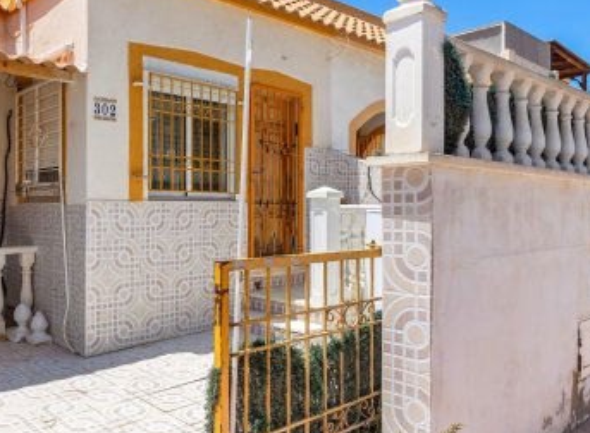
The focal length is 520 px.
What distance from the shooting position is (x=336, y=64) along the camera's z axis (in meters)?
8.11

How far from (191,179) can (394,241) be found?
3939 millimetres

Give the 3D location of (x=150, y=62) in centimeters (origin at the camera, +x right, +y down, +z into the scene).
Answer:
(-167, -178, 572)

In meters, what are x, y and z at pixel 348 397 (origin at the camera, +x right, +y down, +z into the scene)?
(0.27, 0.98, 2.96)

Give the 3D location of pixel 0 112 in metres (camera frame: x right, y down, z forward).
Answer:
(-3.95, -1.40, 6.43)

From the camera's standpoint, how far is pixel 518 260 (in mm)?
3467

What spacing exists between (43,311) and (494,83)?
515 centimetres

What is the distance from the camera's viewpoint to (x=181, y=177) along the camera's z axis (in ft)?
20.3

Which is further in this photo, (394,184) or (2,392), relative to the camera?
(2,392)

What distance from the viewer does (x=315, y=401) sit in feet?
9.17

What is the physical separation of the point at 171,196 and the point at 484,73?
383 cm

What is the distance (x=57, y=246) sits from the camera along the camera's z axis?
5520 mm

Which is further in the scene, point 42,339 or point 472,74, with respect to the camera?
point 42,339

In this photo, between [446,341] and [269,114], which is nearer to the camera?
[446,341]

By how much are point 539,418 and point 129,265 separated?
12.8 feet

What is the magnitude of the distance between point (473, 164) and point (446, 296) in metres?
0.74

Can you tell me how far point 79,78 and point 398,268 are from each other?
4022mm

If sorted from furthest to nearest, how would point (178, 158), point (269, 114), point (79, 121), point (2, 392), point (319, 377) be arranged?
point (269, 114) > point (178, 158) > point (79, 121) > point (2, 392) > point (319, 377)

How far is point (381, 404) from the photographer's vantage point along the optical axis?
10.1ft

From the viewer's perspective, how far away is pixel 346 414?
116 inches

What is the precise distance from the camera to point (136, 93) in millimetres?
5559

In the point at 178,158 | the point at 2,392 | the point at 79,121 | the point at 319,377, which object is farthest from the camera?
the point at 178,158

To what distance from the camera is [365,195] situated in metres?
7.81
